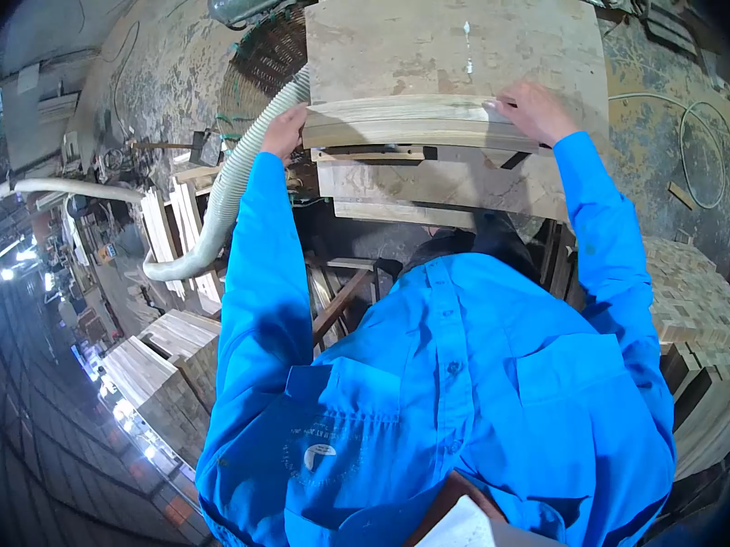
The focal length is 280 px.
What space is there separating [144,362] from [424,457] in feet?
3.64

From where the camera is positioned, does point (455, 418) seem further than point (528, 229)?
No

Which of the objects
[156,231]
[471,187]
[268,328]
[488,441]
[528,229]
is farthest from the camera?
[156,231]

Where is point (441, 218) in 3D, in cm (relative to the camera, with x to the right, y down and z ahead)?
(16.2, -11.6, 57.3)

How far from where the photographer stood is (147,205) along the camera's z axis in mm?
1562

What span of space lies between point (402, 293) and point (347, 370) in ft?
0.61

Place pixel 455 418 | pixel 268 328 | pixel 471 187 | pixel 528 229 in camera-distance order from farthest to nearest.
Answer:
pixel 528 229
pixel 471 187
pixel 268 328
pixel 455 418

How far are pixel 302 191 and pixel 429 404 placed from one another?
90.0 centimetres

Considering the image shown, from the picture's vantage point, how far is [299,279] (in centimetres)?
39.9

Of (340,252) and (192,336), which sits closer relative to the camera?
(192,336)

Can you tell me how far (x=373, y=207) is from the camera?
24.28 inches

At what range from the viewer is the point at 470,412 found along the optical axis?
0.631 ft

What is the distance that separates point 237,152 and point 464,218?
27.83 inches

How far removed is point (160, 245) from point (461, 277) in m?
2.04

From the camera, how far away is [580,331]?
0.21 metres

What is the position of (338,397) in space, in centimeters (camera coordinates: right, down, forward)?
(-2.3, 11.3, 23.8)

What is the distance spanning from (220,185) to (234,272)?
645 millimetres

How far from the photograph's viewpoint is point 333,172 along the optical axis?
1.936 ft

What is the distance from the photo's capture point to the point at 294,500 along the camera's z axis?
15.8 centimetres

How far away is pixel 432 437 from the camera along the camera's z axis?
18.8cm

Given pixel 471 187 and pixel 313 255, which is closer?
pixel 471 187

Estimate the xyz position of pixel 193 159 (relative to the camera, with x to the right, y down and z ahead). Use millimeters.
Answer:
(-1402, -949, 1862)

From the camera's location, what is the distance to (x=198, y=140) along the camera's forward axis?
175.9 centimetres
